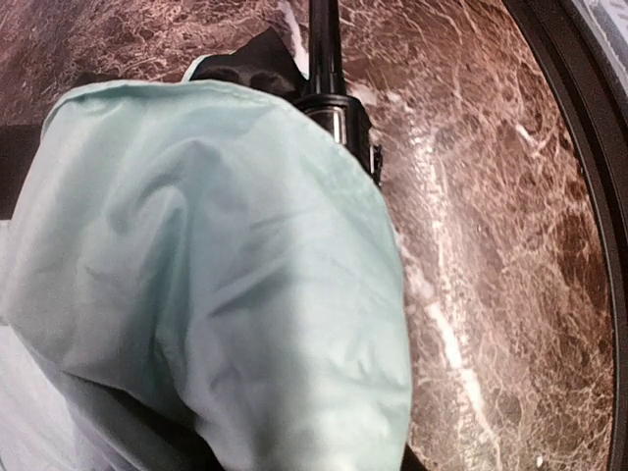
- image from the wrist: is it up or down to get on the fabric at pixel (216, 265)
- Up.
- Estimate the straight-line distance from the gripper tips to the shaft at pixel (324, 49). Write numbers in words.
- Ten centimetres.
